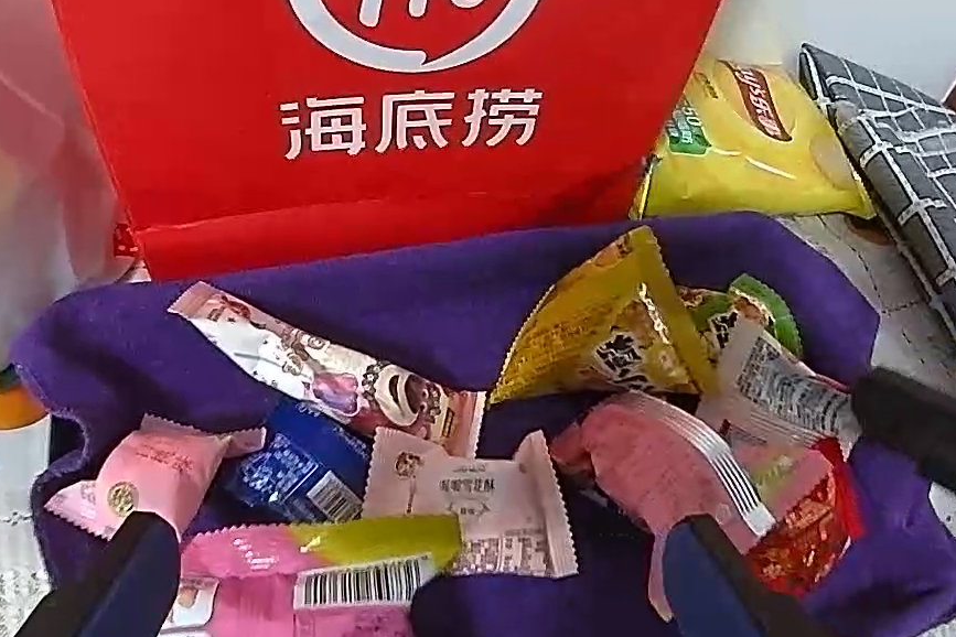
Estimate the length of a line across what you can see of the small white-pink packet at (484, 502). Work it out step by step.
Real size ~ 7.1 cm
Opposite edges: (364, 499), (565, 505)
Size in pixels = sqrt((565 - 364)**2 + (505 - 499)**2) = 201 px
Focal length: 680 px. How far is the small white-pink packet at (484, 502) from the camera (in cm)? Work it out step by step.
Distance from the camera = focal length * real size / size in pixels = 680 * 7.1 / 201 = 24.0 cm
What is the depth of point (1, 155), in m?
0.217
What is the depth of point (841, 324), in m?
0.278
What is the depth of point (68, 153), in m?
0.259
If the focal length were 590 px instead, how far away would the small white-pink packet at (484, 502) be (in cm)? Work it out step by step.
Distance from the camera = focal length * real size / size in pixels = 590 * 7.1 / 201 = 20.8 cm
